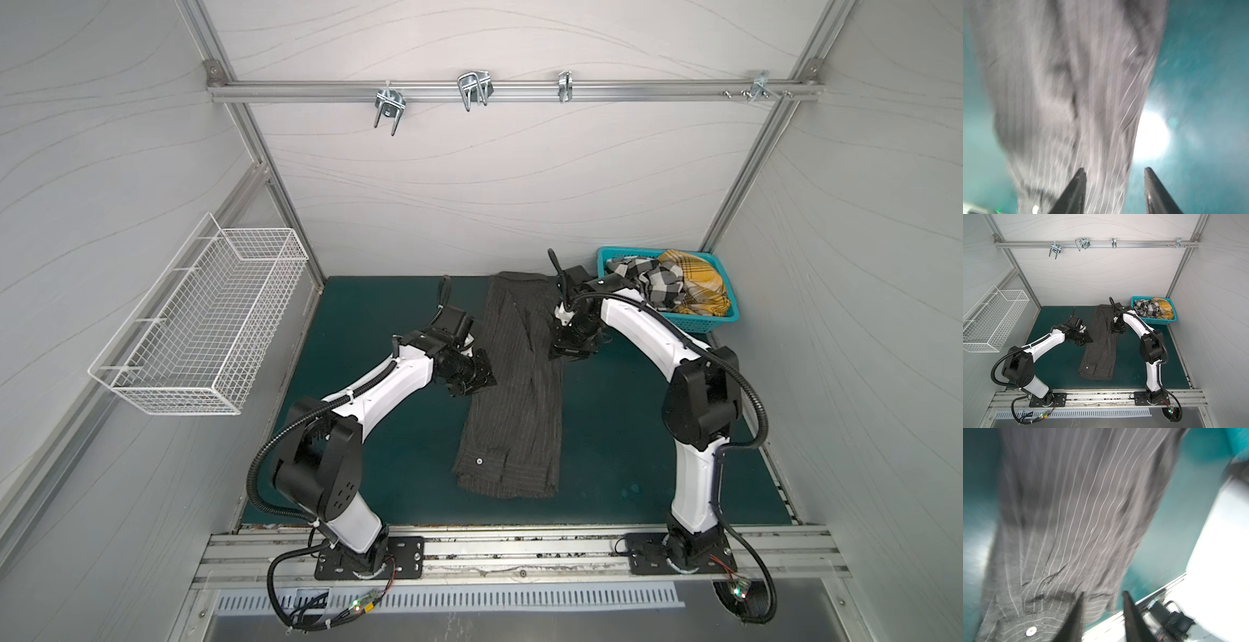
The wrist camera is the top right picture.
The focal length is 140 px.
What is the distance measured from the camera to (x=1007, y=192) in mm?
373

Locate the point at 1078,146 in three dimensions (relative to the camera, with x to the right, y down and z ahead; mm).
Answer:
(-44, 58, 226)

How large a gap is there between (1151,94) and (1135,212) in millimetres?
223

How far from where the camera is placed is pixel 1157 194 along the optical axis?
0.072 metres

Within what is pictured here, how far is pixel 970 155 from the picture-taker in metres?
0.349

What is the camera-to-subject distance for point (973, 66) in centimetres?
23.1

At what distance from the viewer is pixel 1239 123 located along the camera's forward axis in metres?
0.157

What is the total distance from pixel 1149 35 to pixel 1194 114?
104 millimetres

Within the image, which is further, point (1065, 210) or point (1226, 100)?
point (1226, 100)

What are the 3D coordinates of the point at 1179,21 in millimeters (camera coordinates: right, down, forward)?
(75, -82, 134)

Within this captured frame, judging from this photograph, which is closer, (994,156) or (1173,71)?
(1173,71)

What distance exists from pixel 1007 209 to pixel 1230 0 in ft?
1.988

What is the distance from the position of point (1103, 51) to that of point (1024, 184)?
296mm

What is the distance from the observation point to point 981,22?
0.639 ft

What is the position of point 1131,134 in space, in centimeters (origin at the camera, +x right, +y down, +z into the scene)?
(3.7, 3.6, 20.1)

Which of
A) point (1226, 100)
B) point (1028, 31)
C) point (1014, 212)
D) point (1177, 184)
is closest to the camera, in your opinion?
point (1226, 100)

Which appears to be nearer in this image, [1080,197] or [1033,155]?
[1080,197]

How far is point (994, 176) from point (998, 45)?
0.313m

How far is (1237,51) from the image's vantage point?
13.1 cm

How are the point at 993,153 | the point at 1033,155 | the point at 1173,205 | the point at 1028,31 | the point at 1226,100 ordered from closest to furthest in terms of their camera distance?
the point at 1173,205
the point at 1226,100
the point at 1028,31
the point at 1033,155
the point at 993,153

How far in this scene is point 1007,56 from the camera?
8.03 inches

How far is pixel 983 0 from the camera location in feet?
0.594

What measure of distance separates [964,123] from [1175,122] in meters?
0.409
